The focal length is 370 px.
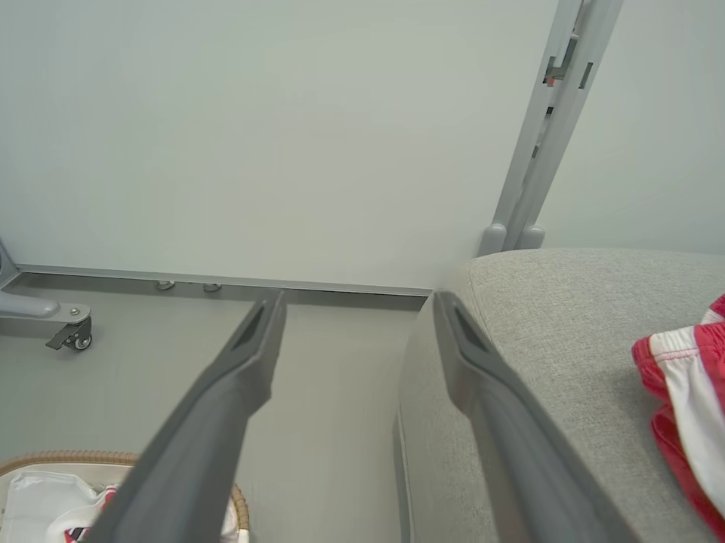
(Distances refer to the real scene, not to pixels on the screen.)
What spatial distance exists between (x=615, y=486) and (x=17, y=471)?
52.6 centimetres

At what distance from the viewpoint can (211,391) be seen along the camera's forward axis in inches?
2.90

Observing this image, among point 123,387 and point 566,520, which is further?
point 123,387

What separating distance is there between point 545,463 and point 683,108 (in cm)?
72.1

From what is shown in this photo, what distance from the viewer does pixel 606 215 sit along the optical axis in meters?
0.662

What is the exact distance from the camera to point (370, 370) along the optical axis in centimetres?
67.8

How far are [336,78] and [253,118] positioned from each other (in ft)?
0.459

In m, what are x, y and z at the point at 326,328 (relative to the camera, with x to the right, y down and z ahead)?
(-0.073, 0.117, 0.756)

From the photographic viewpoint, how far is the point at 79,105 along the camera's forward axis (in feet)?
1.771

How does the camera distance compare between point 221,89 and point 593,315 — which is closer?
point 593,315

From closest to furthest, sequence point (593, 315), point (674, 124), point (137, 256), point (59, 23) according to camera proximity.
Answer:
point (593, 315) < point (59, 23) < point (674, 124) < point (137, 256)

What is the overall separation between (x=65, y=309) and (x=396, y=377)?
2.002 ft

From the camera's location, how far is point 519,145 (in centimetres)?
59.3

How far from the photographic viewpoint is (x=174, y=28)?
0.486 metres

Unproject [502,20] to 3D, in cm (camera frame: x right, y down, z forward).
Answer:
(18.7, -33.5, 49.4)

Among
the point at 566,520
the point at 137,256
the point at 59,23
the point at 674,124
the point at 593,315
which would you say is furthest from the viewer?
the point at 137,256

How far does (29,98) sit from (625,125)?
91.7cm

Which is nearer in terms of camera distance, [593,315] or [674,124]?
[593,315]

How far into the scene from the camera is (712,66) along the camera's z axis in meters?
0.520

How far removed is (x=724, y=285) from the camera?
33.6 centimetres

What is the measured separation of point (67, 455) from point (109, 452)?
0.137 feet

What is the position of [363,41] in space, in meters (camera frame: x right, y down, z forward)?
(0.002, -0.315, 0.504)

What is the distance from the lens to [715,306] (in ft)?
0.881
